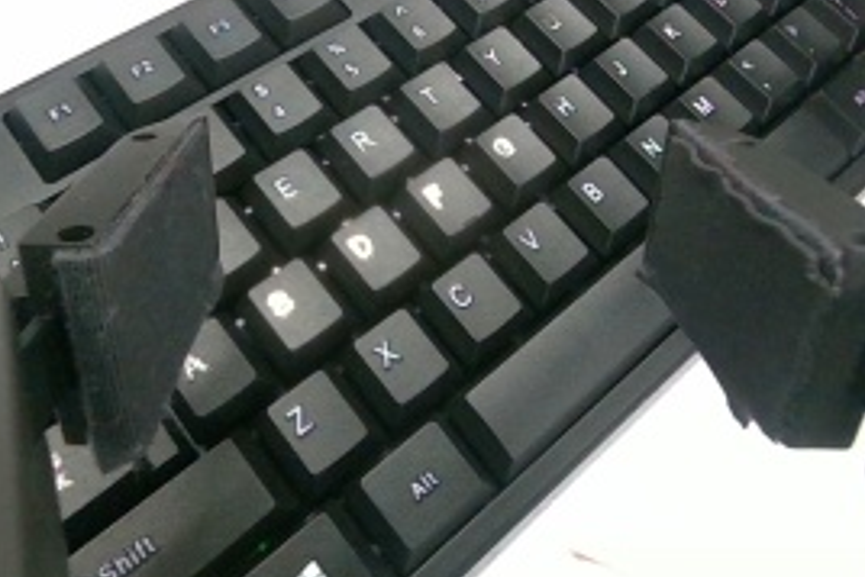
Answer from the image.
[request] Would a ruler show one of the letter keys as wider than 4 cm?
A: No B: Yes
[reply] A
